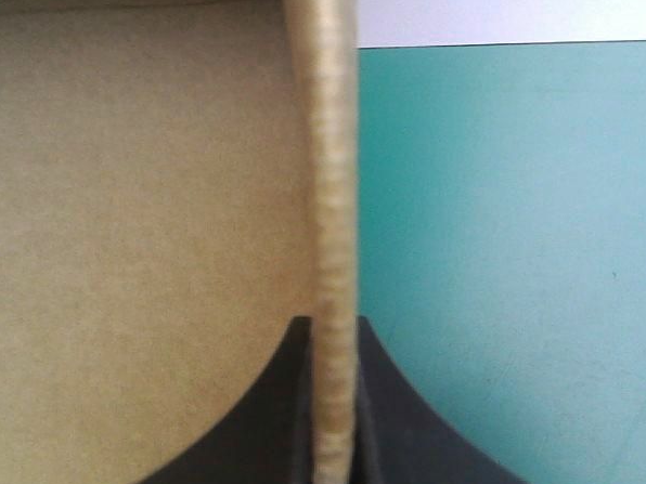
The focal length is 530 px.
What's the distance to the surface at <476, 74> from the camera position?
I'd say 50.7 cm.
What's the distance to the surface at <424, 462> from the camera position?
I'd say 6.8 cm.
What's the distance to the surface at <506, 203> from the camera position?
I'd say 44.4 cm.
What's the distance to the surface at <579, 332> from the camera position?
I'd say 38.5 cm.
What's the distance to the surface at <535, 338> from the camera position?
I'd say 39.5 cm.
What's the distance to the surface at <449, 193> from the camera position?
I'd say 46.8 cm.
